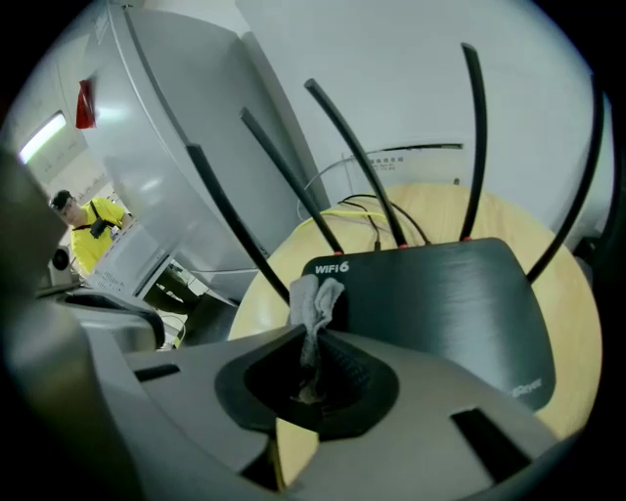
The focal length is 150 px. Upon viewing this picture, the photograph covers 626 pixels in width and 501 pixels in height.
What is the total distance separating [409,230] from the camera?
0.221m

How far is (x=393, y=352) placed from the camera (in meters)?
0.061

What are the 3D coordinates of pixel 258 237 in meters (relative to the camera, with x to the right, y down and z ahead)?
(-0.142, -0.028, 0.372)

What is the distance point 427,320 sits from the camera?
9.4 cm

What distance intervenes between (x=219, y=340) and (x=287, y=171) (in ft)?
2.171

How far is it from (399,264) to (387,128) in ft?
1.149

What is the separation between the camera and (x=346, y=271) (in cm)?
16.0

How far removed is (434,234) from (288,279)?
253mm

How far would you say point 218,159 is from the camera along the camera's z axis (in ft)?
0.866

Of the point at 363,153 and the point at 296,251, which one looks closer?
the point at 363,153

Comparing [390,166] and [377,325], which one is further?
[390,166]

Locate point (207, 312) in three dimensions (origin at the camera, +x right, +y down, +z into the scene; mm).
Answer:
(-526, 324, 613)

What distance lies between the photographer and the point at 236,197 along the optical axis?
0.313 meters

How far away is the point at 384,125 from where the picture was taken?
0.908ft

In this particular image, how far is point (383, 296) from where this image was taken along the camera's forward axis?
125 mm

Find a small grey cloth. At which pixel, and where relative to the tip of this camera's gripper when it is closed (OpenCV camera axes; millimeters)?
(315,297), offset (9, -11, 14)

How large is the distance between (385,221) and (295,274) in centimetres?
18.7

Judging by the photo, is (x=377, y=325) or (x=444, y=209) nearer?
(x=377, y=325)
